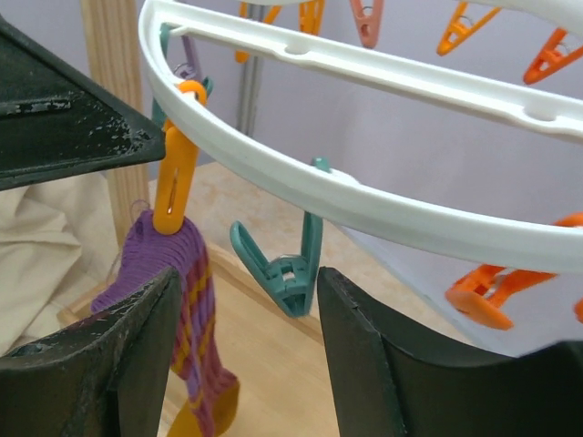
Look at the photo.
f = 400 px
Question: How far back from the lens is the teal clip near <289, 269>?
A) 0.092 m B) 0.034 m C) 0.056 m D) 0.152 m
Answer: D

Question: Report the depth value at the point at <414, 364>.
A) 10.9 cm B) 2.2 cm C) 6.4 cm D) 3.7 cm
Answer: C

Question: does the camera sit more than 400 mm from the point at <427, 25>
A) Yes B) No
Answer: A

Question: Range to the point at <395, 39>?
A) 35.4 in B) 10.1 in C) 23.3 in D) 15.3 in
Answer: C

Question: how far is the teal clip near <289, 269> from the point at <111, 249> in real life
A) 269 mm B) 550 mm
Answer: B

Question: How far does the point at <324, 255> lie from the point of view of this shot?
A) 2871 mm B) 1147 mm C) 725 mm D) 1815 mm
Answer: C

